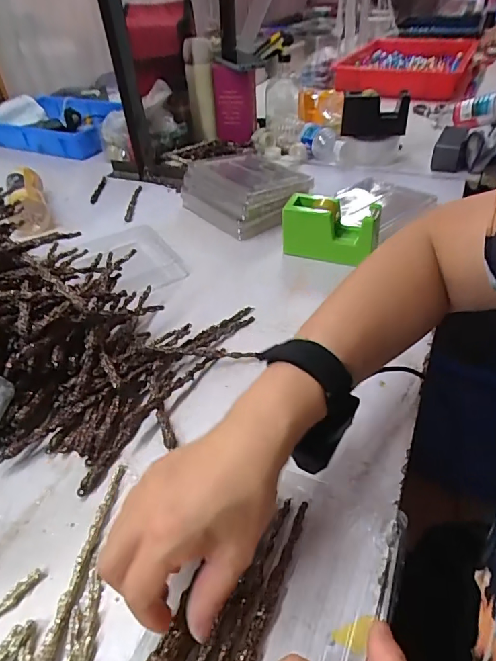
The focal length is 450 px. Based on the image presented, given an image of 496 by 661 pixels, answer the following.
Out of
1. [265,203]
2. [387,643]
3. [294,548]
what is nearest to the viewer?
[387,643]

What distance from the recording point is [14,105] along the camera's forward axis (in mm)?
1123

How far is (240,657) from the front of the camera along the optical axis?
285 mm

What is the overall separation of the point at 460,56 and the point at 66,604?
2.08m

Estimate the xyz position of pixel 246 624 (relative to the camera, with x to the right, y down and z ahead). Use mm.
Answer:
(-1, 195, 299)

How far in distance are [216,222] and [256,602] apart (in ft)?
1.87

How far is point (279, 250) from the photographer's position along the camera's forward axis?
26.91 inches

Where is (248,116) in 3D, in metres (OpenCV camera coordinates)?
(0.001, -0.486, 1.024)

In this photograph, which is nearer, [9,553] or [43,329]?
[9,553]

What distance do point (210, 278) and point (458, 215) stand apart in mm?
363

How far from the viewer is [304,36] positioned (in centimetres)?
185.6

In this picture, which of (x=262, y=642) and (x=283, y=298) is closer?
(x=262, y=642)

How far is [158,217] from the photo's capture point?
779 mm

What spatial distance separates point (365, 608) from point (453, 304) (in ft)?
0.77

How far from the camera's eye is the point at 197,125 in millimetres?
1009

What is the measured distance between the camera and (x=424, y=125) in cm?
108.5

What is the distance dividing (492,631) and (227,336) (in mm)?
354

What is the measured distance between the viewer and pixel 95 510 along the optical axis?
0.37 meters

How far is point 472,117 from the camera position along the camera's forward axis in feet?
3.31

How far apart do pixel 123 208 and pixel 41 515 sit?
0.56 m

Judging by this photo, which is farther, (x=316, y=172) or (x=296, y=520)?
(x=316, y=172)

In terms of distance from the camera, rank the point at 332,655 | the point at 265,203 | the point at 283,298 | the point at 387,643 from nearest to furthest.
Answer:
the point at 387,643 < the point at 332,655 < the point at 283,298 < the point at 265,203

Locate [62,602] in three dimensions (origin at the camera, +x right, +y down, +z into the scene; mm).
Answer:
(-129, 190, 314)
